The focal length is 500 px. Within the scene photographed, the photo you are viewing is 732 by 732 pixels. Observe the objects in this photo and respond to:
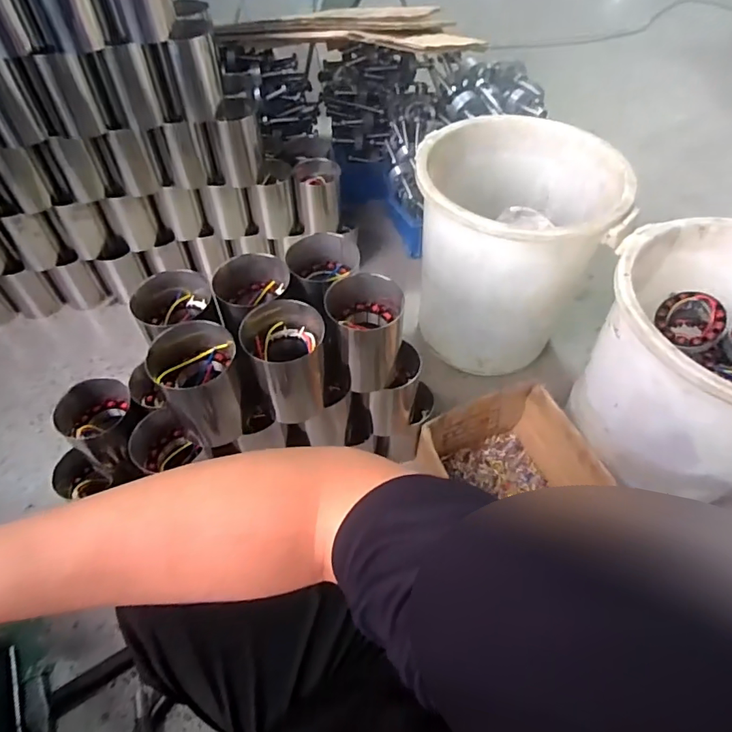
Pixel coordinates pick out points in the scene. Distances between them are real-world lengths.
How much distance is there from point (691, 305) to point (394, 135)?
845mm

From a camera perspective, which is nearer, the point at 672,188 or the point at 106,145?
the point at 106,145

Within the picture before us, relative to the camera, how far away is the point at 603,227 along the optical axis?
2.828ft

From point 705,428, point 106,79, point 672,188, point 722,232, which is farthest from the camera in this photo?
point 672,188

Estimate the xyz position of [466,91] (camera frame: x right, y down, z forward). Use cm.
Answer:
(24.6, -67.1, 123.2)

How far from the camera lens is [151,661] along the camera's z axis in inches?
20.31

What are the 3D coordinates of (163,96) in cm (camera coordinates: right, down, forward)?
(-41.7, -55.5, 104.0)

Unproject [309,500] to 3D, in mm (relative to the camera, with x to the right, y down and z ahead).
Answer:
(-36, 86, 323)

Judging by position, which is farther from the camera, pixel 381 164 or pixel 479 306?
pixel 381 164

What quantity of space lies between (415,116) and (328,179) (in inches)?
10.50

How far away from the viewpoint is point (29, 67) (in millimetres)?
938

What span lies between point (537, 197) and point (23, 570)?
119.9 cm

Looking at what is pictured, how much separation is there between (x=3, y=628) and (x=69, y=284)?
753 millimetres

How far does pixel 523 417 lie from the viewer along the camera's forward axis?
3.548ft

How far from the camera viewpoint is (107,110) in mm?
1029

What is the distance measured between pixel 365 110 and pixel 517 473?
114.2 centimetres

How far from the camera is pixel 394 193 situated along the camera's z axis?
137.9cm

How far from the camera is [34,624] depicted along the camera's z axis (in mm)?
886

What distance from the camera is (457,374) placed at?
49.44 inches

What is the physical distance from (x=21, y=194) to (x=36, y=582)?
1127 millimetres

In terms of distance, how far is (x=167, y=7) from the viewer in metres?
0.929

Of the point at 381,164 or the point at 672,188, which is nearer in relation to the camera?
the point at 381,164

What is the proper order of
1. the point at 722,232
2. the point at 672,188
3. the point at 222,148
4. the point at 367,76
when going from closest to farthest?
the point at 722,232, the point at 222,148, the point at 367,76, the point at 672,188
